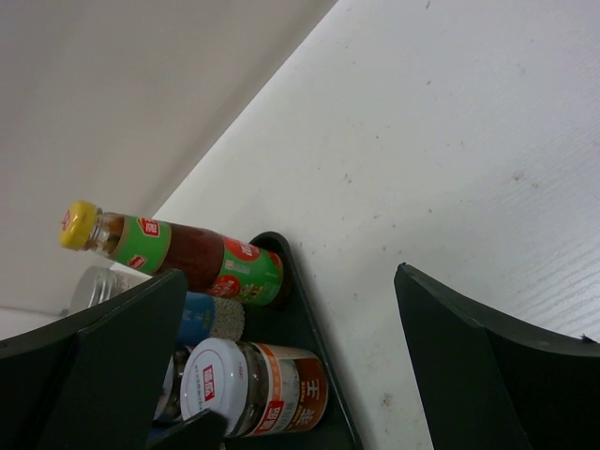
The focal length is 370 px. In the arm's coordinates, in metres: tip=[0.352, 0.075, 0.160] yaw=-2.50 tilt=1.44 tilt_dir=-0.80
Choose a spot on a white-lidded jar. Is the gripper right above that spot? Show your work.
White-lidded jar: at (267, 389)
Spot straight below the gripper: (450, 332)
Offset right in the image ≈ -0.095 m
Offset up in the image ≈ -0.030 m
Image right, in the arm's axes = (cos(yaw), sin(yaw)) = (cos(-2.50), sin(-2.50)) = (-0.801, -0.598)
Image up, in the arm's axes = (-sin(yaw), cos(yaw)) = (0.598, -0.801)
Move = offset right * image right + offset up * image up = -0.095 * (-0.801, -0.598) + (-0.030) * (0.598, -0.801) = (0.058, 0.081) m
New position = tip + move = (0.352, 0.075) + (0.058, 0.081) = (0.410, 0.156) m
Distance to move = sqrt(0.058^2 + 0.081^2) = 0.100 m
Lined up (within 0.02 m)? 0.100 >= 0.02, so no
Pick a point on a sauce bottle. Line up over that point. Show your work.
Sauce bottle: at (187, 255)
Spot straight below the gripper: (450, 332)
Offset right in the image ≈ -0.135 m
Offset up in the image ≈ 0.062 m
Image right, in the arm's axes = (cos(yaw), sin(yaw)) = (cos(-2.50), sin(-2.50)) = (-0.801, -0.598)
Image up, in the arm's axes = (-sin(yaw), cos(yaw)) = (0.598, -0.801)
Move = offset right * image right + offset up * image up = -0.135 * (-0.801, -0.598) + 0.062 * (0.598, -0.801) = (0.145, 0.031) m
New position = tip + move = (0.352, 0.075) + (0.145, 0.031) = (0.497, 0.106) m
Distance to move = sqrt(0.145^2 + 0.031^2) = 0.148 m
Lined up before the move (within 0.02 m)? 0.148 >= 0.02, so no
